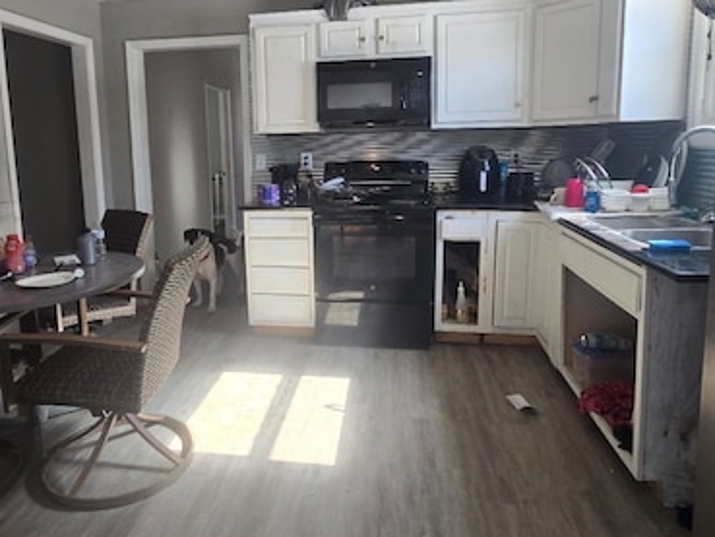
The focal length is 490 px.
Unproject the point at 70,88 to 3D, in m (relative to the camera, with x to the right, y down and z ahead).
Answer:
(-2.31, -1.45, 3.63)

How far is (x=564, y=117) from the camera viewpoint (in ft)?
9.80

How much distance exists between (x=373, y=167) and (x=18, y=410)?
254 cm

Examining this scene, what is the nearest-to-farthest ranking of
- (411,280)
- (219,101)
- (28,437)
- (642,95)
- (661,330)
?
(661,330) → (28,437) → (642,95) → (411,280) → (219,101)

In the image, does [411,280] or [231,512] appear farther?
[411,280]

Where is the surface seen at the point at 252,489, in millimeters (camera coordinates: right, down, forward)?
(-406, 812, 1920)

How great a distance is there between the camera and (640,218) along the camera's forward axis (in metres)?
2.47

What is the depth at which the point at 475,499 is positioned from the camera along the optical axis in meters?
1.91

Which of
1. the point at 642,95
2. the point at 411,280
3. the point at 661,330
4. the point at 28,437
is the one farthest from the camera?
the point at 411,280

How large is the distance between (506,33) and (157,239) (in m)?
3.17

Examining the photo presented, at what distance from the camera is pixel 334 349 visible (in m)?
3.18

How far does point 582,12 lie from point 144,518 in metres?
3.23

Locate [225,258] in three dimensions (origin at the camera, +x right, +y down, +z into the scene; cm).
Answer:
(-111, -10, 400)

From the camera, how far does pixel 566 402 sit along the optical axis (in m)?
2.60

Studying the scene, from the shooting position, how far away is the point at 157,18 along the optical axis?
341 centimetres

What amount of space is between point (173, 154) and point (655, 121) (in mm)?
3487

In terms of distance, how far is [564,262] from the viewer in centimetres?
260

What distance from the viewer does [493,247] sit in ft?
10.1

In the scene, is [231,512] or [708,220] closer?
[231,512]

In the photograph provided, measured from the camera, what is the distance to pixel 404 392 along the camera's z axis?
2.66 metres

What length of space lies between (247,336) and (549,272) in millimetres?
1930

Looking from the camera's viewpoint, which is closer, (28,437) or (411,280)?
(28,437)

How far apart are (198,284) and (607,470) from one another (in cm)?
285
